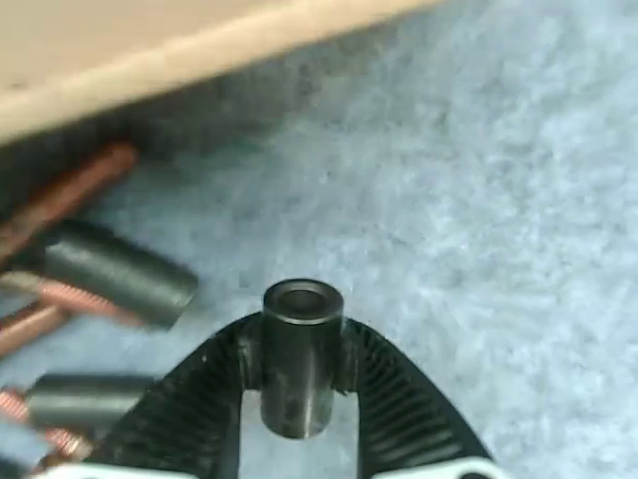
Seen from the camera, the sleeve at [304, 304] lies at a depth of 11.8 centimetres.
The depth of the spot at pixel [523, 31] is 10.6 centimetres.
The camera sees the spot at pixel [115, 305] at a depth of 12.7 centimetres.
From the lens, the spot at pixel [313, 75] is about 11.1 centimetres away.
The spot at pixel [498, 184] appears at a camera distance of 12.3 centimetres.
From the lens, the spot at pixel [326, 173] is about 12.2 centimetres away.
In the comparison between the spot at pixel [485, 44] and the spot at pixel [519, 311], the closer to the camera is the spot at pixel [485, 44].
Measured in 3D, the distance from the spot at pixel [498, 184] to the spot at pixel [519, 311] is 4.3 centimetres.
